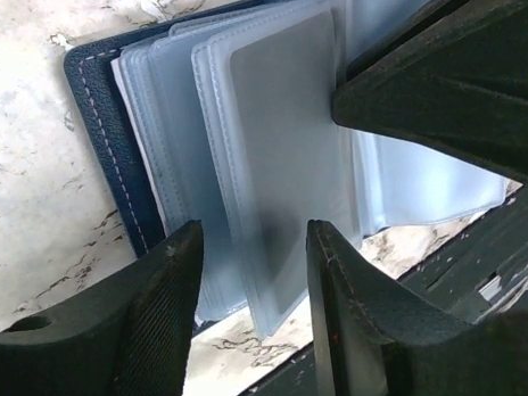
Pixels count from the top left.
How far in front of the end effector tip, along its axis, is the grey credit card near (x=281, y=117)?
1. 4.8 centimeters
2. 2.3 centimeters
2
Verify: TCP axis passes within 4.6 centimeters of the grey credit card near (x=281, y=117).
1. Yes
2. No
1
